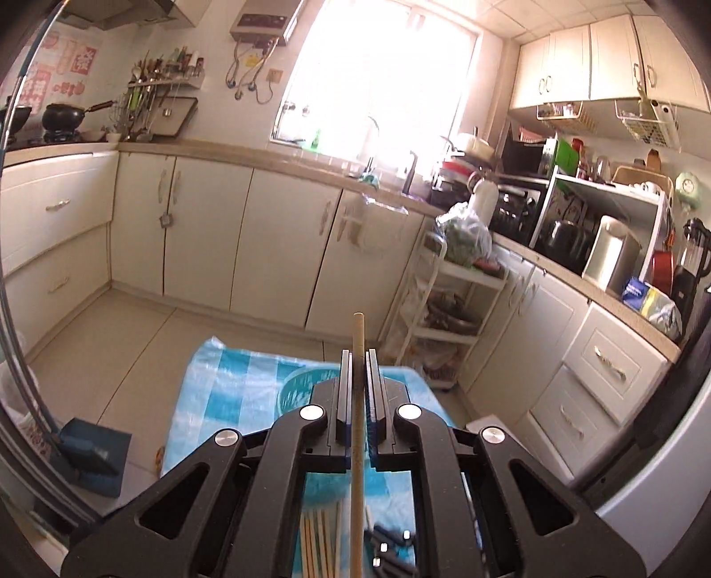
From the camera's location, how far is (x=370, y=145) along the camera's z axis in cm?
148.7

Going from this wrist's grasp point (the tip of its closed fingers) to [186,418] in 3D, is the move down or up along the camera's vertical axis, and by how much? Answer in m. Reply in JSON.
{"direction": "down", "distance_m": 0.158}

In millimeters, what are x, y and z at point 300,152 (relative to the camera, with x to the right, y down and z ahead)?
(-312, -799, 1440)

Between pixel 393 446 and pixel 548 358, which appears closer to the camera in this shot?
pixel 393 446

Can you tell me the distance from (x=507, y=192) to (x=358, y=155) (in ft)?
2.956

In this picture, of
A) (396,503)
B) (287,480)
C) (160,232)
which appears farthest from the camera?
(160,232)

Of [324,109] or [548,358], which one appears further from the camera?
[324,109]

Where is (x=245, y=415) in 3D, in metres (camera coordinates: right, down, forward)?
(-0.169, 0.199, 0.373)

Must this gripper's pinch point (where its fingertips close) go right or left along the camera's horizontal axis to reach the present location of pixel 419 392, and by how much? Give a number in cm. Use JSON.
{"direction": "right", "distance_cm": 14.3}

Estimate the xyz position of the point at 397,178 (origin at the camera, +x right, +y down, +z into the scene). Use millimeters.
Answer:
(269, -675, 1571)

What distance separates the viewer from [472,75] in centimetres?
130.3

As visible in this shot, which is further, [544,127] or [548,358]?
[544,127]

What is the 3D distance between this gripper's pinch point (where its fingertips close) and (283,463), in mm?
77

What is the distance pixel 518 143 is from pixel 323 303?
4.908 ft

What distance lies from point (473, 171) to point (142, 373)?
1.745m

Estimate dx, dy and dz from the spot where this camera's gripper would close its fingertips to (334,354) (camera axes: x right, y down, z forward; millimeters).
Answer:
(-92, 281, 1165)

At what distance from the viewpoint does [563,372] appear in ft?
2.183

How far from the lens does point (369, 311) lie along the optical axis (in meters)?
1.277

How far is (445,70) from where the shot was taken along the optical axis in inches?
52.51

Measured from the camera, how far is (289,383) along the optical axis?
0.930ft

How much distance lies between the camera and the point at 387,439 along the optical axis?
7.0 cm

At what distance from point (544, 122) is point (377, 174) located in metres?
1.116

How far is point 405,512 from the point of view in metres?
0.287

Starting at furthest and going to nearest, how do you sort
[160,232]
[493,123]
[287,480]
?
[493,123]
[160,232]
[287,480]

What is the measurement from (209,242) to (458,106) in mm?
1722

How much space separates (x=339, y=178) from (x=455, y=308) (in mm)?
736

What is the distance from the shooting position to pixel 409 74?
133.4 centimetres
